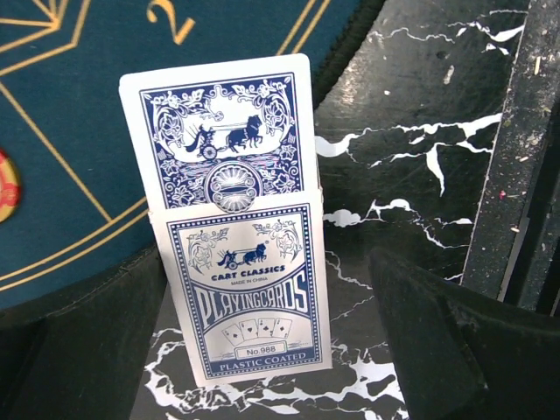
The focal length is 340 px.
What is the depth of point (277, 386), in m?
0.186
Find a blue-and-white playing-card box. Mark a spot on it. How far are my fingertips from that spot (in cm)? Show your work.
Where the fingertips would meet: pixel (269, 254), depth ≈ 14.9 cm
Blue-and-white playing-card box: pixel (246, 271), depth ≈ 13.8 cm
Ahead = object depth - fingertip depth = 13.8 - 14.9 = -1.1 cm
Right of the fingertips ≈ -0.9 cm
Down from the fingertips ≈ 0.5 cm
Straight-line distance = sqrt(ahead^2 + right^2 + down^2) = sqrt((-1.1)^2 + (-0.9)^2 + 0.5^2) = 1.5 cm
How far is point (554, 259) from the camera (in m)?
0.173
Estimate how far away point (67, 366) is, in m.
0.079
